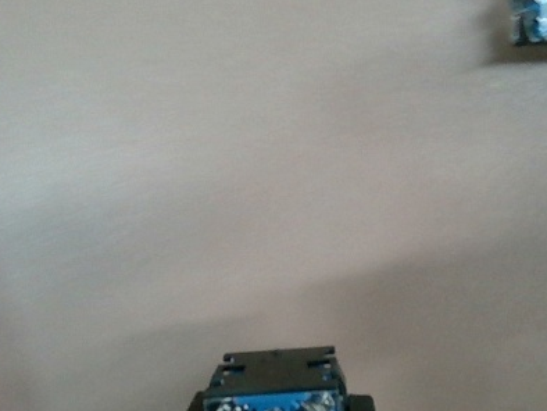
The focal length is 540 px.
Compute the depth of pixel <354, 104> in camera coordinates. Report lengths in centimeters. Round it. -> Its depth is about 21 centimeters.
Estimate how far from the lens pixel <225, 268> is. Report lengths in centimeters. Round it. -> Its depth is about 22 centimeters.
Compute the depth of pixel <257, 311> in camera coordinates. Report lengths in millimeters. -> The depth is 222 millimeters.
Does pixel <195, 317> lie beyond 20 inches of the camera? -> Nope
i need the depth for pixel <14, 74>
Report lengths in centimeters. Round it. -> 22 centimeters, roughly.
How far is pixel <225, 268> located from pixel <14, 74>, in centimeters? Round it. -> About 11 centimeters, straight-line.
